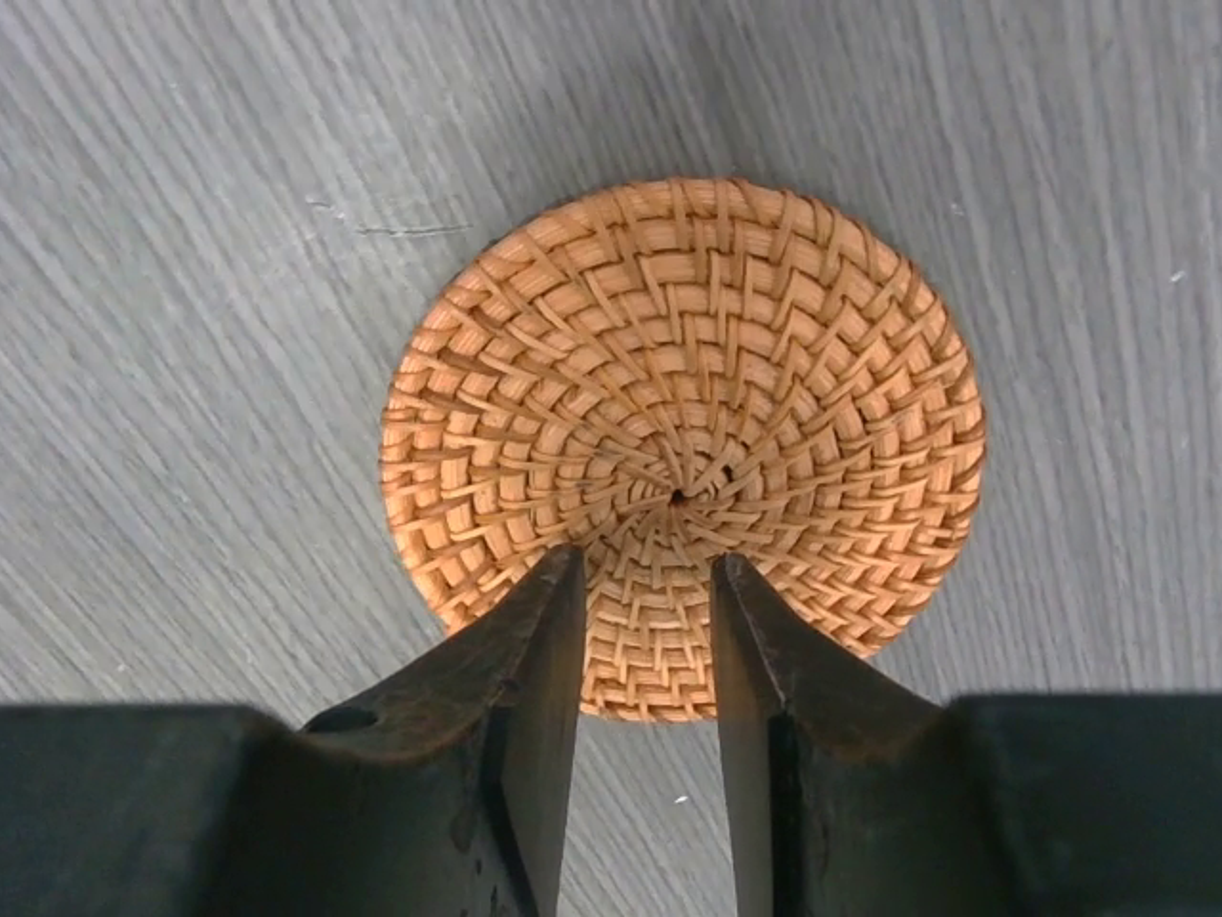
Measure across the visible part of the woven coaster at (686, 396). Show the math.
Actual size ≈ 10.2 cm
Opposite edges: (402, 552), (957, 336)
Apparent size = √((957 - 402)² + (552 - 336)²) = 596 px
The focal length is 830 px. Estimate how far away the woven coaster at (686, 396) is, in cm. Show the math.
Distance = focal length · actual size / apparent size = 830 · 10.2 / 596 = 14.2 cm
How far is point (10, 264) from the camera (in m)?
0.13
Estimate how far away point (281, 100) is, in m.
0.12
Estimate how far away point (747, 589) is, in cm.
12.0
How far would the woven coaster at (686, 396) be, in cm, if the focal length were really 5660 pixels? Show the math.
Distance = focal length · actual size / apparent size = 5660 · 10.2 / 596 = 96.9 cm
